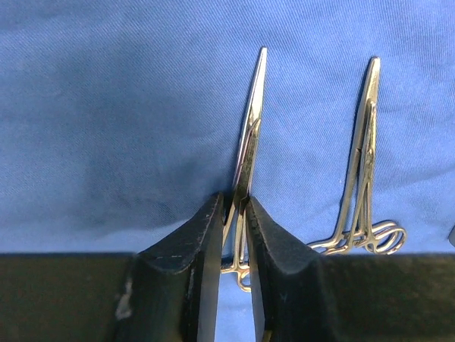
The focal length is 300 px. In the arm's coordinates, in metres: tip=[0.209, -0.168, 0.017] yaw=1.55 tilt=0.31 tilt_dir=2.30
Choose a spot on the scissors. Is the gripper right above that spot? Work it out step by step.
Scissors: at (384, 237)
Going straight down, the gripper lands at: (233, 199)
Offset right in the image ~ 0.102 m
Offset up in the image ~ -0.055 m
Image right, in the arm's axes = (cos(yaw), sin(yaw)) = (cos(1.55), sin(1.55)) = (0.021, 1.000)
Image up, in the arm's axes = (-sin(yaw), cos(yaw)) = (-1.000, 0.021)
Move = offset right * image right + offset up * image up = 0.102 * (0.021, 1.000) + (-0.055) * (-1.000, 0.021) = (0.057, 0.101) m
New position = tip + move = (0.209, -0.168) + (0.057, 0.101) = (0.266, -0.067) m
Distance to move = sqrt(0.057**2 + 0.101**2) = 0.116 m
Lined up (within 0.02 m)? 0.116 >= 0.02, so no
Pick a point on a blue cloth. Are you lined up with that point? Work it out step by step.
Blue cloth: at (125, 72)
Going straight down, the gripper lands at: (233, 199)
Offset right in the image ~ -0.036 m
Offset up in the image ~ 0.069 m
Image right, in the arm's axes = (cos(yaw), sin(yaw)) = (cos(1.55), sin(1.55)) = (0.021, 1.000)
Image up, in the arm's axes = (-sin(yaw), cos(yaw)) = (-1.000, 0.021)
Move = offset right * image right + offset up * image up = -0.036 * (0.021, 1.000) + 0.069 * (-1.000, 0.021) = (-0.070, -0.035) m
New position = tip + move = (0.209, -0.168) + (-0.070, -0.035) = (0.139, -0.203) m
Distance to move = sqrt((-0.070)**2 + (-0.035)**2) = 0.078 m
Lined up (within 0.02 m)? 0.078 >= 0.02, so no
